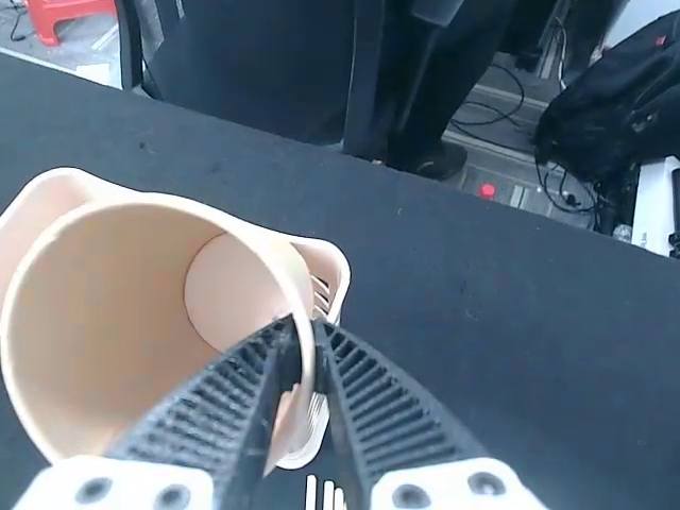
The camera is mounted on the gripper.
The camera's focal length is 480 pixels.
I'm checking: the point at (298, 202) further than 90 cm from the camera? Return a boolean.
false
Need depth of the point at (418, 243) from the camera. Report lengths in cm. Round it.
37 cm
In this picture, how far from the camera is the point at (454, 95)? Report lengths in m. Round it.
0.94 m
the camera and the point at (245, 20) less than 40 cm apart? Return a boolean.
false
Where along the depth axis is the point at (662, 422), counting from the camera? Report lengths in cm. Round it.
31 cm
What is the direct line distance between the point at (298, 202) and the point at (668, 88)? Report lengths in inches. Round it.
34 in
